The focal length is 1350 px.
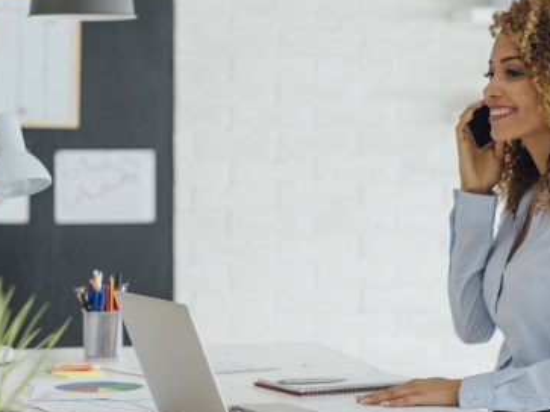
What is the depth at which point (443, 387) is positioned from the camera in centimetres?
231

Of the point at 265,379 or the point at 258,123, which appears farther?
the point at 258,123

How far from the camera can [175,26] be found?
416 cm

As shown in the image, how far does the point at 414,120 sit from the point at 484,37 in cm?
35

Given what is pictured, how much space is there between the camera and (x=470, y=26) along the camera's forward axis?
14.1 ft

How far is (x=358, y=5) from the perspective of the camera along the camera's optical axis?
4.26 metres

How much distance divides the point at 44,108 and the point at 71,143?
0.13 m

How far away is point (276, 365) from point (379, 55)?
1.66 metres

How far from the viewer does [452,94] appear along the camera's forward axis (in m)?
4.31

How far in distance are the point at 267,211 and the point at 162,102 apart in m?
0.47

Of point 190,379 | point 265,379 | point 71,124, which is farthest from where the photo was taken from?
point 71,124

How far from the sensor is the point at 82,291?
2.93 meters

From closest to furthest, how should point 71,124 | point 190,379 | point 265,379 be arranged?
point 190,379, point 265,379, point 71,124

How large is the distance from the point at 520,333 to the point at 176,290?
75.6 inches

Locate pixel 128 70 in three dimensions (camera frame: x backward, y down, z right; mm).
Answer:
(-4143, -416, -451)

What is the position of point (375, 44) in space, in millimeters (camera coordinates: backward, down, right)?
(-4270, -510, 316)

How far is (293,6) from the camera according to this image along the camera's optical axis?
4225mm

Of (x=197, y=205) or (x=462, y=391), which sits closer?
(x=462, y=391)

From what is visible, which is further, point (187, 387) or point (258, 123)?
point (258, 123)

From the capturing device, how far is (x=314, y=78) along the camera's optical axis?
4.25 m

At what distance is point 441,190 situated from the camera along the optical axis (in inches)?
171

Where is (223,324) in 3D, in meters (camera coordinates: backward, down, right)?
(-4.25, 0.37, -0.16)

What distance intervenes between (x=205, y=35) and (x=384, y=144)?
663 mm
